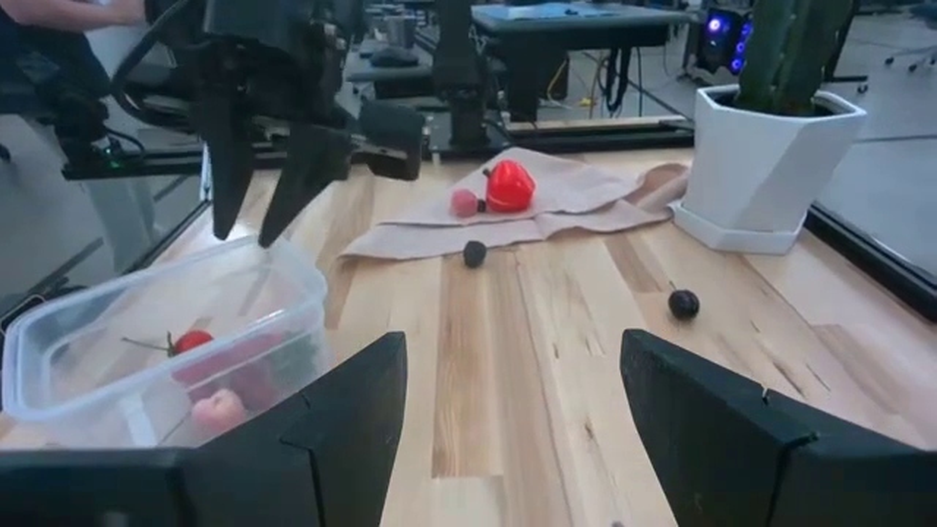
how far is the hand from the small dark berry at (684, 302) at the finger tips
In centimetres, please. I'd put it at 33.4 centimetres.
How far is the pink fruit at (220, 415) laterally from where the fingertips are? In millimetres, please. About 168 millimetres to the left.
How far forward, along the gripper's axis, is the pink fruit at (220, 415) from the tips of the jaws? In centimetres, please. About 14.9 centimetres along the axis.
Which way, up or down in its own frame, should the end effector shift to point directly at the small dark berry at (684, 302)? Go down.
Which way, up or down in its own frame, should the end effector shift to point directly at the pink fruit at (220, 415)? Go down.
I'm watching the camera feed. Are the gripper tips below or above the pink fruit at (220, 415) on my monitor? The gripper tips appear above the pink fruit at (220, 415) in the 2D image.
